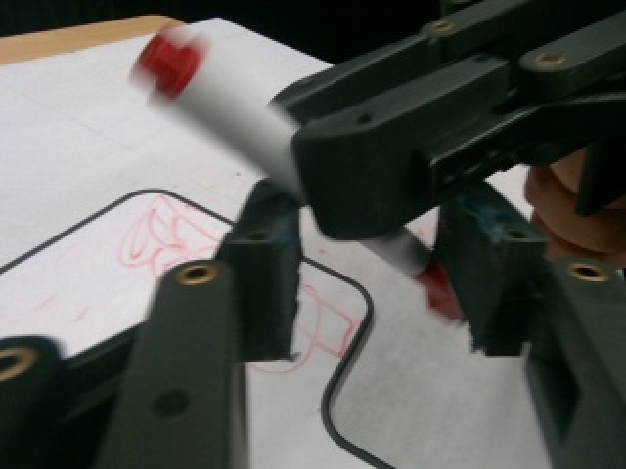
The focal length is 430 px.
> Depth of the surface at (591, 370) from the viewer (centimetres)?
approximately 5.6 centimetres
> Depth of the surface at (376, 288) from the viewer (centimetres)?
approximately 24.1 centimetres
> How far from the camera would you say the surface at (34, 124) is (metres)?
approximately 0.311 metres
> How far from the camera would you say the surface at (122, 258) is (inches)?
approximately 8.9 inches
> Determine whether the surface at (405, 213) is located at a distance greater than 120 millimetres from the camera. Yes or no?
no
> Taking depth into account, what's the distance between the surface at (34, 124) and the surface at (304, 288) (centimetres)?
approximately 23.2 centimetres
